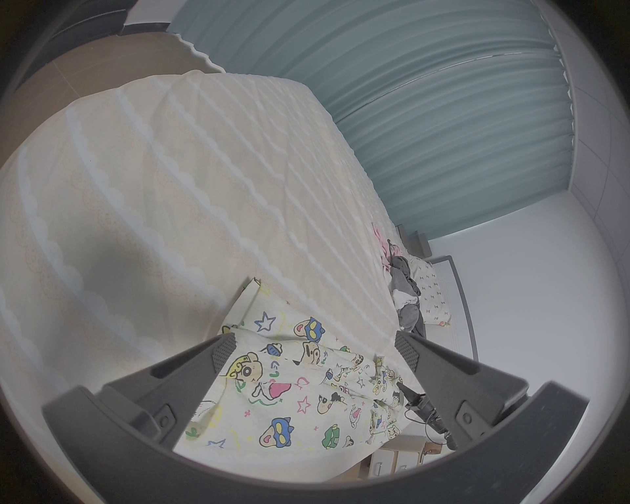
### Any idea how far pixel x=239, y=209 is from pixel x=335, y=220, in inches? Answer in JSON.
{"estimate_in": 11.1}

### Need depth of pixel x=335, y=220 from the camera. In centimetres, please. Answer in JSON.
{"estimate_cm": 44.5}

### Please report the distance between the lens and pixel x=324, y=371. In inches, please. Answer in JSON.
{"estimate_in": 8.0}

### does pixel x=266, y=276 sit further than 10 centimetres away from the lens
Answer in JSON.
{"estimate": true}

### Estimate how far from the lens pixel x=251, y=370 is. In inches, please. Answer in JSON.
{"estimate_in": 5.0}

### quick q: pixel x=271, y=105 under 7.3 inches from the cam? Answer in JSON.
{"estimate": false}

